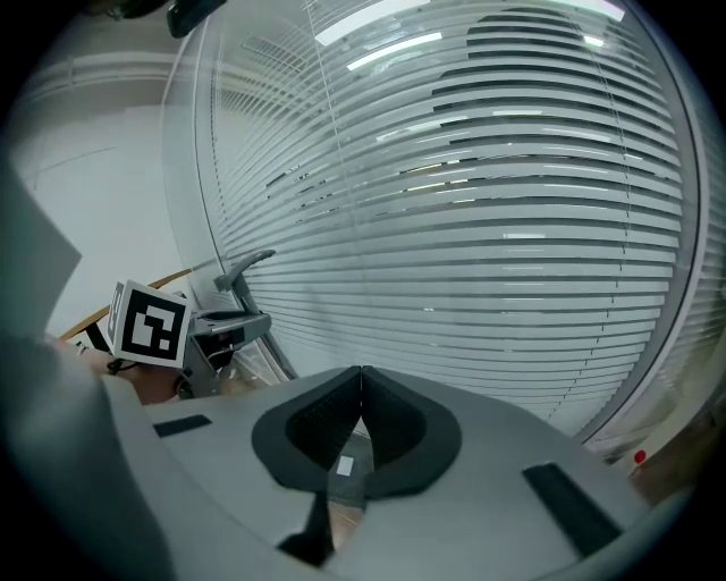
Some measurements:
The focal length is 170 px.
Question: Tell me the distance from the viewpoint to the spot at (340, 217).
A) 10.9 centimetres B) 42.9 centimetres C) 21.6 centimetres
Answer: C) 21.6 centimetres

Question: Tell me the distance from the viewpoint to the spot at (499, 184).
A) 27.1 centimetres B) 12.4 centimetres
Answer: B) 12.4 centimetres

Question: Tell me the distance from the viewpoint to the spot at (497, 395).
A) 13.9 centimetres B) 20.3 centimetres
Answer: B) 20.3 centimetres

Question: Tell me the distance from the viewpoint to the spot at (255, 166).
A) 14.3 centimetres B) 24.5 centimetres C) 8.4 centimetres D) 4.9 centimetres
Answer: B) 24.5 centimetres

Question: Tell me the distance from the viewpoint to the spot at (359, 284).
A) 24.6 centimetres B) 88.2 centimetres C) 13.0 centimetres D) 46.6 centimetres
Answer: A) 24.6 centimetres

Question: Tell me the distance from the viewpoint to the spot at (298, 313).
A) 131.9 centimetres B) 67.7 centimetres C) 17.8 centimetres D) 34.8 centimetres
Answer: D) 34.8 centimetres

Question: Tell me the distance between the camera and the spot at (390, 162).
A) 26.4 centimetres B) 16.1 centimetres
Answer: B) 16.1 centimetres

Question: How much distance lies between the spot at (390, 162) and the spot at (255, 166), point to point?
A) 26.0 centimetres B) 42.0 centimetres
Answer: A) 26.0 centimetres

